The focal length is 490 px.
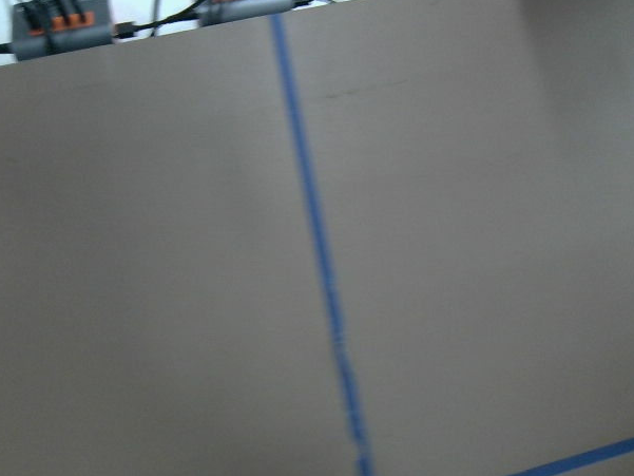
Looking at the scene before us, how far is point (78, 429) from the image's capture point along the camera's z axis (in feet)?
1.11

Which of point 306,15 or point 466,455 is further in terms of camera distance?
point 306,15

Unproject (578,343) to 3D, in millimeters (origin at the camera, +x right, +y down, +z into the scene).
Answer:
(201, 81, 377)

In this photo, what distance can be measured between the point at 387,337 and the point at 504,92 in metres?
0.22

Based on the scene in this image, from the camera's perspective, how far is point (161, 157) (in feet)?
1.22

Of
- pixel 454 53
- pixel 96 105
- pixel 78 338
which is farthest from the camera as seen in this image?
pixel 454 53

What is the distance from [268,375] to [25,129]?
0.852 ft

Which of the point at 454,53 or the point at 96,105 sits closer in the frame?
the point at 96,105

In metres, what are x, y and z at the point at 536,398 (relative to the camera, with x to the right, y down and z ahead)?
(0.165, 0.121, 0.369)

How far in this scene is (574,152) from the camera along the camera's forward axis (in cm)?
39.8

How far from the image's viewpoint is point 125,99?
1.230 ft

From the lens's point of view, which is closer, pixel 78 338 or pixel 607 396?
pixel 78 338

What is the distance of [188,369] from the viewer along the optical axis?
352mm

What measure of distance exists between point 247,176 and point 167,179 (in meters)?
0.06

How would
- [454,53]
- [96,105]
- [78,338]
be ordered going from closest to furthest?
[78,338]
[96,105]
[454,53]

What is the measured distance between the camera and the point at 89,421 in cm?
34.1

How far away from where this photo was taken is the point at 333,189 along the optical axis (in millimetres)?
379

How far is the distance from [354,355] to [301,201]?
0.12 m

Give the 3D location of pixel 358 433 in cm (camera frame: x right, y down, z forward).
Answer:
(3.0, 14.2, 35.6)

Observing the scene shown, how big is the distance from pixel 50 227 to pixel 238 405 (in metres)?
0.19

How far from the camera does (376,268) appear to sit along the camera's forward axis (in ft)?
1.22

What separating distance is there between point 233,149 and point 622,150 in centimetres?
31.6

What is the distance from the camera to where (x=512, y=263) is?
38.2 centimetres
